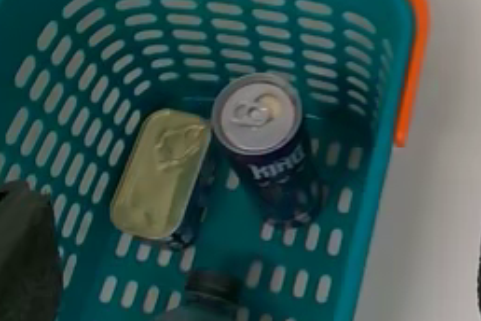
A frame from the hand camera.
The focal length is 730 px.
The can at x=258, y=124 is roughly 5 centimeters across.
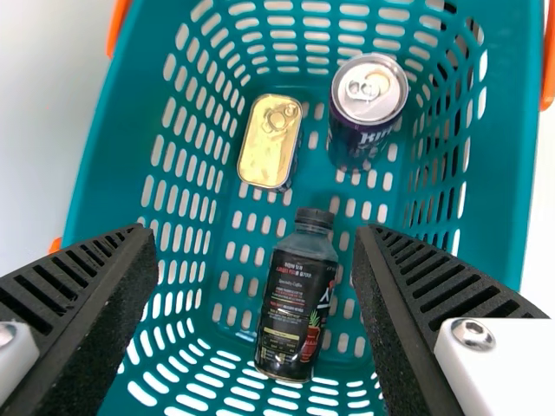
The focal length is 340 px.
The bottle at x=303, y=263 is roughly 6 centimeters across.
